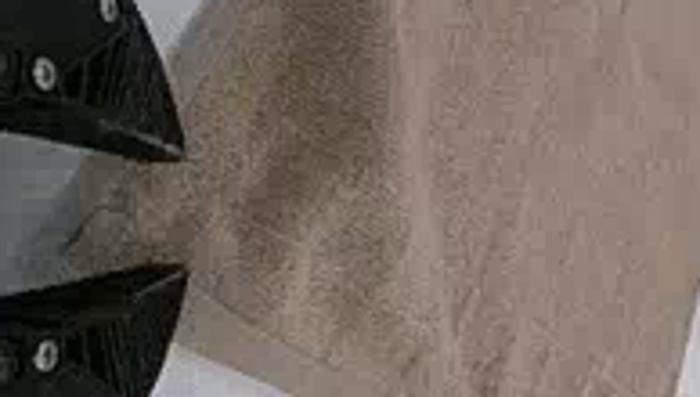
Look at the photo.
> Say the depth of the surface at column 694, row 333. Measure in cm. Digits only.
43.0
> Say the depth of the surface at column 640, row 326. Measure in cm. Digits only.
37.0
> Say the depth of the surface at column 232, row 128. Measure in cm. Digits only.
23.9
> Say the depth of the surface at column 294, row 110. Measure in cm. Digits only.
24.5
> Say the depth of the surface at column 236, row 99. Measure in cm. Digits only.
24.0
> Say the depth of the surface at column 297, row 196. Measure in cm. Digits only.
24.3
